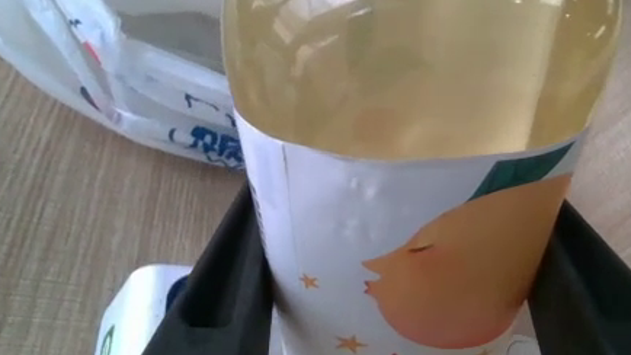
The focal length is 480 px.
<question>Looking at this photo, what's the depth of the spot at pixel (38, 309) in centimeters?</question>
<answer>I'd say 20.5 cm.</answer>
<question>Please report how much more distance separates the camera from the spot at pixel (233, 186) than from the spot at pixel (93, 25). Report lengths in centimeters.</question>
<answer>The gap is 5.5 cm.</answer>
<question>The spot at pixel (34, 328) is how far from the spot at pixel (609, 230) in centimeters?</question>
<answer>roughly 37.2 cm</answer>
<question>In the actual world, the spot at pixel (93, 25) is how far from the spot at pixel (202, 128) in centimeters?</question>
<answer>Approximately 7.3 cm.</answer>
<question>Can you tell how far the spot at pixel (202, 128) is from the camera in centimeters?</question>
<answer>27.7 cm, roughly.</answer>
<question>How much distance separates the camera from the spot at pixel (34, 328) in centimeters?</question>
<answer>Around 19.9 cm.</answer>
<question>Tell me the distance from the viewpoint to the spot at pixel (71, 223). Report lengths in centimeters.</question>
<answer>23.5 cm, roughly.</answer>
